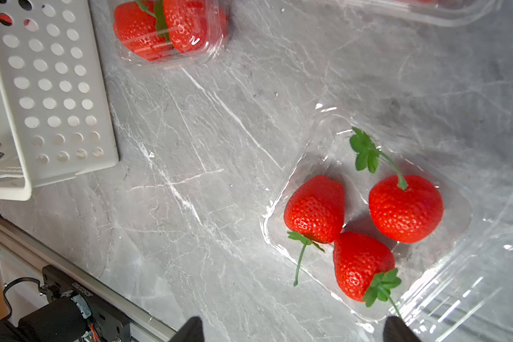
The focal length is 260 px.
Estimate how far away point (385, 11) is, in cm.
15.3
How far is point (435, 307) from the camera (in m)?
0.177
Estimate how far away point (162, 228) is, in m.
0.282
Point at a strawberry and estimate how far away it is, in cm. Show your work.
Pixel: (315, 206)
Edges: (290, 230), (340, 230)
Size in the image = 340 - 290 = 50 px
True size ≈ 3.4 cm
Distance from the camera = focal length · true size / size in the image = 260 · 3.4 / 50 = 17.7 cm
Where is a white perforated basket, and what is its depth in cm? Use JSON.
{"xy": [22, 131], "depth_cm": 21.1}
